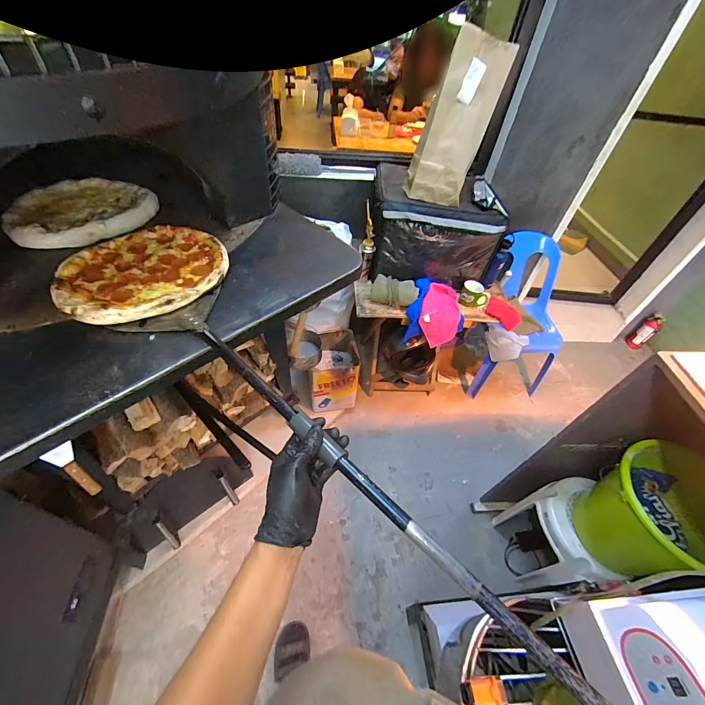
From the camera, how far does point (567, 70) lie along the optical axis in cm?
117.6

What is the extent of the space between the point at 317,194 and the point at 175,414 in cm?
110.7

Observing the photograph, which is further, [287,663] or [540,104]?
[540,104]

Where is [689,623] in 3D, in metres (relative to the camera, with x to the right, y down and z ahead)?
(0.570, 0.459, 0.564)

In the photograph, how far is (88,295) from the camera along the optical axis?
57.3cm

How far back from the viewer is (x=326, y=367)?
168.1cm

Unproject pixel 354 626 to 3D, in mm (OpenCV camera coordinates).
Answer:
(6, 1012, 1230)

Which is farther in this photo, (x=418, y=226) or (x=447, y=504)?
(x=447, y=504)

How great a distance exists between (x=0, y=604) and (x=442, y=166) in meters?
1.726

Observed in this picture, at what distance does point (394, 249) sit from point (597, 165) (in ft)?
3.269

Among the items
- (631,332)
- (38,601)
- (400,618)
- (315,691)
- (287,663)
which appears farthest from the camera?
(631,332)

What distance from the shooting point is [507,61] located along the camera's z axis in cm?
106.4

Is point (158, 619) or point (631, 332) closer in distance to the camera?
point (158, 619)

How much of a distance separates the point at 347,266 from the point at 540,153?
4.031 feet

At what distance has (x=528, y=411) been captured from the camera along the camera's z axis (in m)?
1.915

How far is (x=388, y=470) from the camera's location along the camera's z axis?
157.4 centimetres

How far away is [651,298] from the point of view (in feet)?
7.177

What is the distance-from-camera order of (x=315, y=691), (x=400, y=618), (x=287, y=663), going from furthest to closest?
(x=400, y=618) > (x=287, y=663) > (x=315, y=691)

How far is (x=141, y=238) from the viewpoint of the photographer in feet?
2.304

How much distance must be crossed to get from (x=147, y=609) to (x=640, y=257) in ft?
10.532

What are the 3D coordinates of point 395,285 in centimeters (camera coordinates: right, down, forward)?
(17.0, -26.9, 132.8)

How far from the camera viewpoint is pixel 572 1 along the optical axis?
1033 millimetres

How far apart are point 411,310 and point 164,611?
1.472 m
